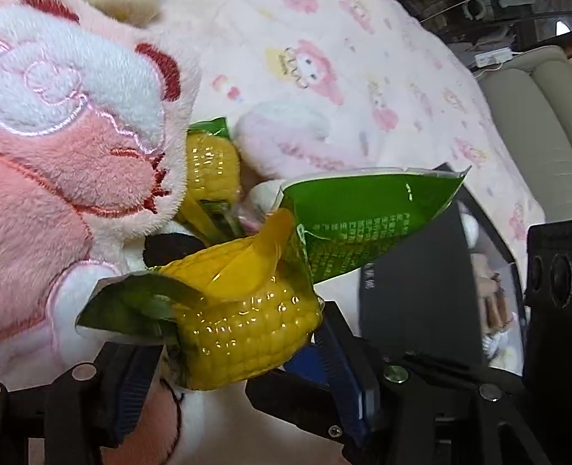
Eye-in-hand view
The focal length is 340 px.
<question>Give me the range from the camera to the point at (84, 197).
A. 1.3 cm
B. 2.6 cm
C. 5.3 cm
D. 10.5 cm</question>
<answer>D</answer>
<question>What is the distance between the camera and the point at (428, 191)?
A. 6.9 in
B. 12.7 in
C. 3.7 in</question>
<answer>C</answer>
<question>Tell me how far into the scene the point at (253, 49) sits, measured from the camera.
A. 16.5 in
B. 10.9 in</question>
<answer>B</answer>
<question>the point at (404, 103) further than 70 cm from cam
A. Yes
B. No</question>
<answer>B</answer>
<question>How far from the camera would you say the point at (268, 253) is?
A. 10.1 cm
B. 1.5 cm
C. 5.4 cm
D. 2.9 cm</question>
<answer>A</answer>
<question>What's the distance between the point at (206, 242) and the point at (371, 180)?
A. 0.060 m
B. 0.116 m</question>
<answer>B</answer>
